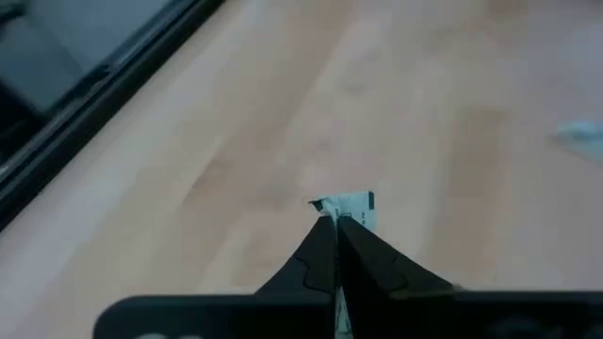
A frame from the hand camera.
How do the surface at (576, 247) and the small packet at (350, 209) compare, which is closer to the camera? Answer: The small packet at (350, 209).
Which is the far one, the surface at (251, 160) or the surface at (312, 56)? Answer: The surface at (312, 56).
Work out how far the surface at (28, 250) is from the camera's viewpoint. Answer: Approx. 0.213 metres.
